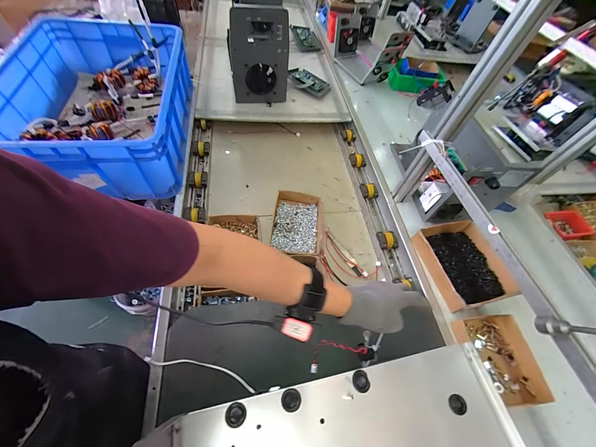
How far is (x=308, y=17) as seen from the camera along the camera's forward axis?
5.086 feet

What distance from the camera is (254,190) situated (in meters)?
0.85

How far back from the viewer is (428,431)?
46.2cm

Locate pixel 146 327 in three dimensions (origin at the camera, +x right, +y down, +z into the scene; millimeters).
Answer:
(-731, 502, 1222)

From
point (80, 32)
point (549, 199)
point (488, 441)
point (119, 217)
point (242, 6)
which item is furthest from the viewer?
point (549, 199)

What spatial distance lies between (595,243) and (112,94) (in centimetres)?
169.8

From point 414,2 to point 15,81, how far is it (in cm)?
209.9

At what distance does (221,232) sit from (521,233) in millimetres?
932

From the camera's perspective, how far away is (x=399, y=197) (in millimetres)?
786

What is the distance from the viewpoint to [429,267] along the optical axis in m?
0.66

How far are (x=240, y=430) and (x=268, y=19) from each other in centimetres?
106.1

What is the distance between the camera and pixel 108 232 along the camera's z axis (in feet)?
0.63

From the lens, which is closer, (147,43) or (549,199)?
(147,43)

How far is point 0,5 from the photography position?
50.93 inches

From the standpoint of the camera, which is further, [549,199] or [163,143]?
[549,199]

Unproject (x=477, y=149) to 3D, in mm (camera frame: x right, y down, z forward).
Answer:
(495, -204, 699)

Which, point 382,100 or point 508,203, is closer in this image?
point 508,203

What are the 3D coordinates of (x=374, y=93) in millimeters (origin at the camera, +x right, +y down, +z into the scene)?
(335, -569, 1110)

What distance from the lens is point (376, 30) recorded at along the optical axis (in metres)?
1.65

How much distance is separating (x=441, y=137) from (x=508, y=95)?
92.3cm

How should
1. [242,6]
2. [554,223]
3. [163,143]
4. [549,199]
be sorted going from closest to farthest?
[163,143]
[242,6]
[554,223]
[549,199]

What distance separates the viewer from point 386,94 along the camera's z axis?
110.0cm

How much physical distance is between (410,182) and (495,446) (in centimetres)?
57.3
